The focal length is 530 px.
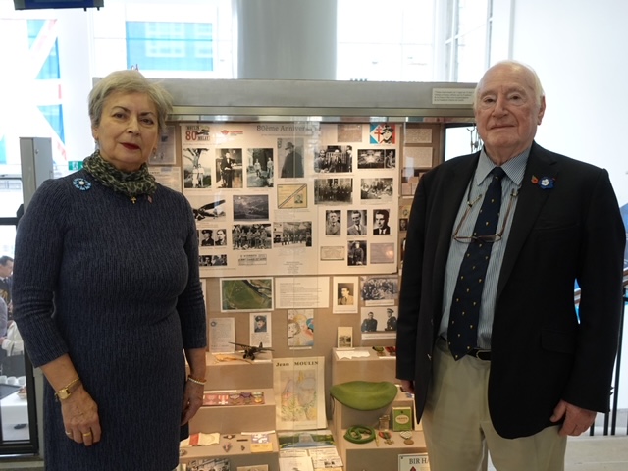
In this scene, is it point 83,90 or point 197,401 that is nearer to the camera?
point 197,401

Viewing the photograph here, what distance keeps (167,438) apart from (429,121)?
5.14ft

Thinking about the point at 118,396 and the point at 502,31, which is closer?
the point at 118,396

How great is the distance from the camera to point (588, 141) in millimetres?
6117

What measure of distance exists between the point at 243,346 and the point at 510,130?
1.53 metres

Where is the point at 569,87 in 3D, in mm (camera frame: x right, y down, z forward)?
(3059, -1768, 6340)

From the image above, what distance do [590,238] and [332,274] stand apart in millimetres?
1224

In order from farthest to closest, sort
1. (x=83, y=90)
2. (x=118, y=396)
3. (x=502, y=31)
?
1. (x=83, y=90)
2. (x=502, y=31)
3. (x=118, y=396)

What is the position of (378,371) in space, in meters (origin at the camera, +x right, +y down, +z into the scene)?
(0.30, 0.63, 2.44)

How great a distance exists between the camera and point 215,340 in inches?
97.7

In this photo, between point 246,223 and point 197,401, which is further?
point 246,223

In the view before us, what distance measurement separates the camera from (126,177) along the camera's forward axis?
1421 millimetres

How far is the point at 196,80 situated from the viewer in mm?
1986

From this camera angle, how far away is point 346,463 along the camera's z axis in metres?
2.31

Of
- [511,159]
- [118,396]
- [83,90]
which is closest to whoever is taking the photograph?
[118,396]

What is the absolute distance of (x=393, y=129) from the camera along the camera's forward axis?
91.9 inches

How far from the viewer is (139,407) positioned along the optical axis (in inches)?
55.9

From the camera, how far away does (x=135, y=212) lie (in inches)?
55.9

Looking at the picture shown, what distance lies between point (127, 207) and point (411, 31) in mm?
10057

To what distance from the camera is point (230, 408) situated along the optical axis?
234cm

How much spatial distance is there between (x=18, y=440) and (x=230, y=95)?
2331 millimetres

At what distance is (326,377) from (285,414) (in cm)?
25

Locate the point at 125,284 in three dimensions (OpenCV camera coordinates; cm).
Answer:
(-48, 12, 133)
